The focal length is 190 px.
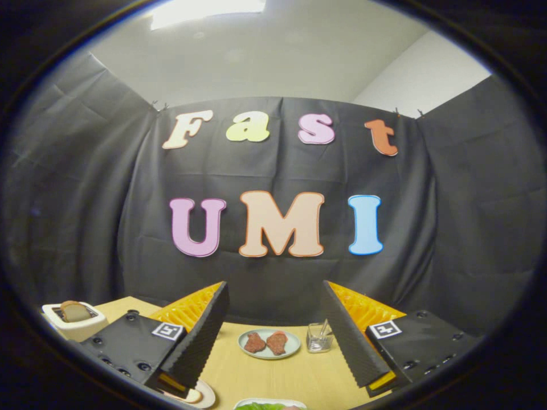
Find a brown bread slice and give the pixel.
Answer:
(74, 311)

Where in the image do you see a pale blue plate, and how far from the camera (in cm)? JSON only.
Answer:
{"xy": [269, 344], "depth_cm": 43.0}

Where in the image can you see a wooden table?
(276, 376)

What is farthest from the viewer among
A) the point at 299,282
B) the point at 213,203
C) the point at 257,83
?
the point at 257,83

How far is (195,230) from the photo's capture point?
781mm

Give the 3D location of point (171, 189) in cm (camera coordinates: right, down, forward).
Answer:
(-50.4, -9.3, 82.7)

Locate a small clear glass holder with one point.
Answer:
(317, 340)

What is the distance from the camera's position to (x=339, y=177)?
80.3 centimetres

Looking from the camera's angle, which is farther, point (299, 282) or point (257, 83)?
point (257, 83)

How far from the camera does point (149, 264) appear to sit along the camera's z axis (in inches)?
29.05

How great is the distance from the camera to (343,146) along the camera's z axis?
0.834 metres

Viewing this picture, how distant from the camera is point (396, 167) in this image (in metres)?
0.811

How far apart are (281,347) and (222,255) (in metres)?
0.485

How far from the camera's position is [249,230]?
764mm

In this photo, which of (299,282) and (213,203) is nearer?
(299,282)

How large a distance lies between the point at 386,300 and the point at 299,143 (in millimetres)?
986

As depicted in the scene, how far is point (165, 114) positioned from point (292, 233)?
3.873 feet

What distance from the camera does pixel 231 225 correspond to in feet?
2.545

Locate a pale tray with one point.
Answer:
(294,402)

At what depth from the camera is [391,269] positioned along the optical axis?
68.9 cm

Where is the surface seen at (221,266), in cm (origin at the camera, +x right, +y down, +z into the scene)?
(-22.4, 30.1, 74.0)

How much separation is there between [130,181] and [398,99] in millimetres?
2150
